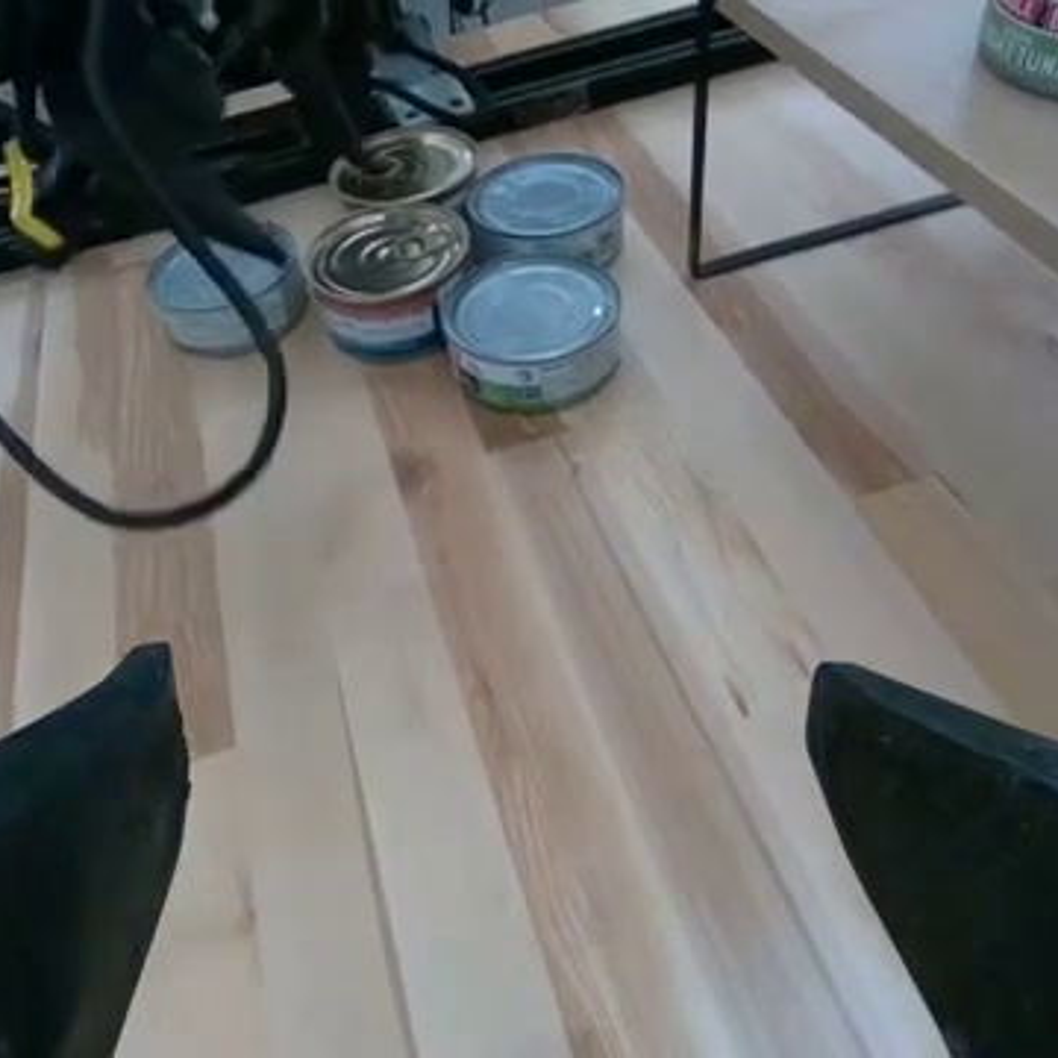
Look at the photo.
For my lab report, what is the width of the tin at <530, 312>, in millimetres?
78 millimetres
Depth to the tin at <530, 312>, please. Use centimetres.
45.7 centimetres
